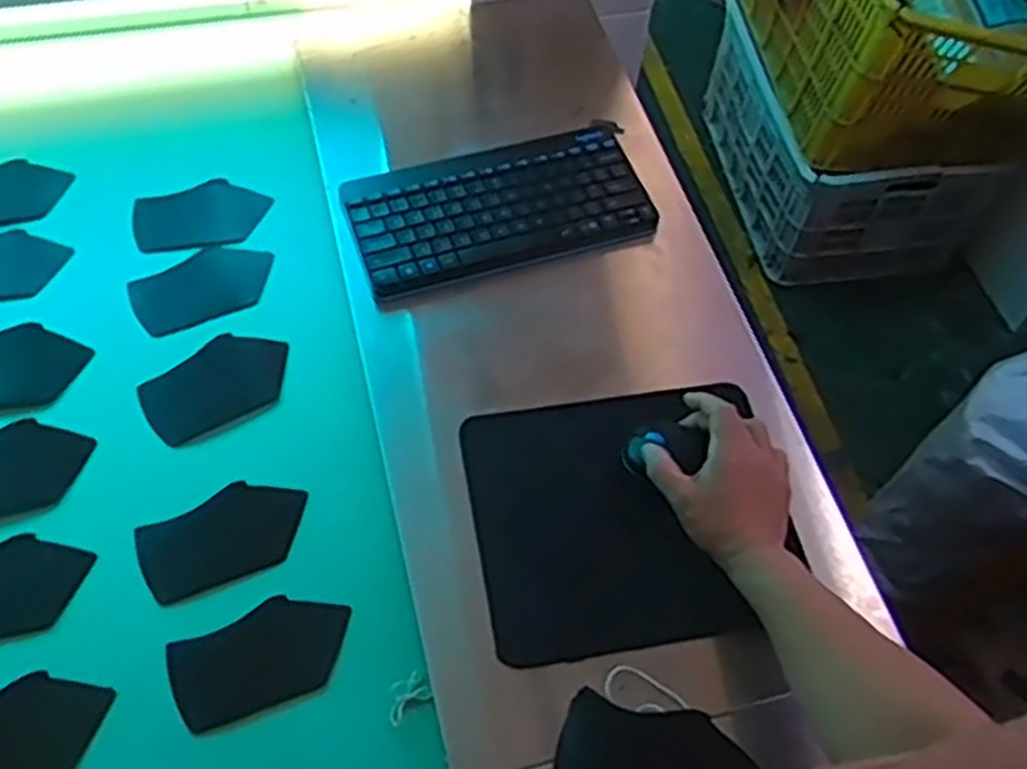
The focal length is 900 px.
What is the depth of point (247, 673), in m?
0.67
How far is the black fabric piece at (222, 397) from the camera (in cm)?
78.3
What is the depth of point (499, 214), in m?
0.85
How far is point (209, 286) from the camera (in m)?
0.85
